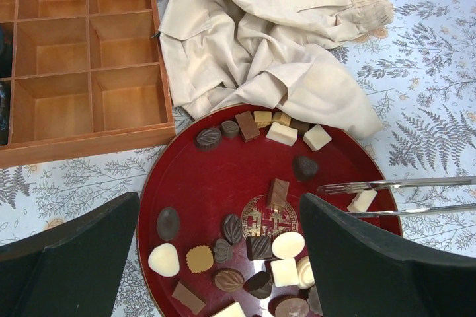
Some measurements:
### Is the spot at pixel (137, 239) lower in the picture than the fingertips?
Yep.

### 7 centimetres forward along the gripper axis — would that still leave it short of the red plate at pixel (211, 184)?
yep

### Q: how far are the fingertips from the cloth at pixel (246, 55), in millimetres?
290 millimetres from the fingertips.

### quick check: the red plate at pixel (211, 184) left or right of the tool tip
Hmm, left.

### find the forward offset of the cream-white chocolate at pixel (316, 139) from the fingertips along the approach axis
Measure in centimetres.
It's 17.3 centimetres.

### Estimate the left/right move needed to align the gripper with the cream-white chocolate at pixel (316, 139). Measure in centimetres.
It's 12.0 centimetres right.

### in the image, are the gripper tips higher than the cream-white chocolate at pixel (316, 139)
Nope.

